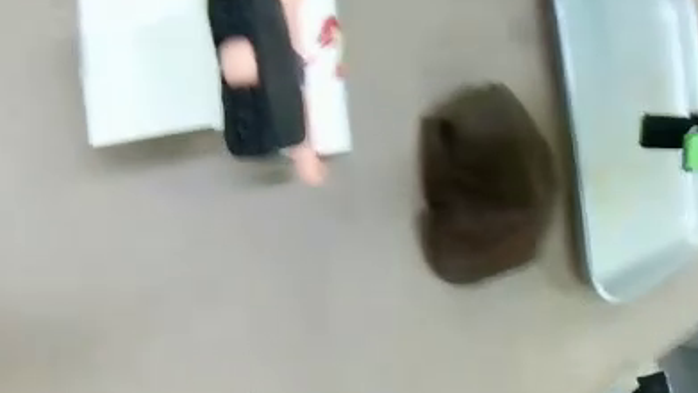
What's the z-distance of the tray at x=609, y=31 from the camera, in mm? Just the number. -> 684
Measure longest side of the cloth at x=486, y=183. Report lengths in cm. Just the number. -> 16.5
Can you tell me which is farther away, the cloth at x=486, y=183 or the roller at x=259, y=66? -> cloth
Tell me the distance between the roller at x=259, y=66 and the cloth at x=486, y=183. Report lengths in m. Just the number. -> 0.284
